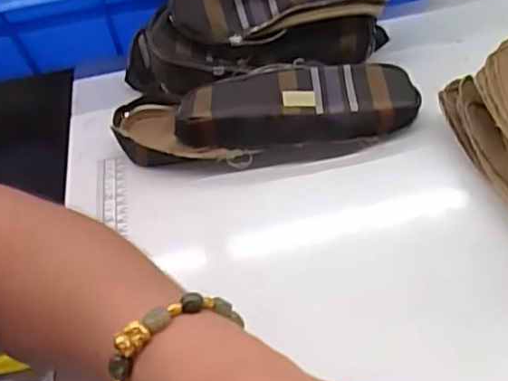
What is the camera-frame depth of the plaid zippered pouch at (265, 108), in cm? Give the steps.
Edge pixels: (118, 141), (416, 87)
Physical size parallel to the image plane ≈ 24.1 cm
Size in pixels = √((416 − 118)² + (141 − 87)²) = 303 px
Focal length ≈ 610 px
Distance from the camera = focal length × physical size / size in pixels = 610 × 24.1 / 303 = 48.5 cm
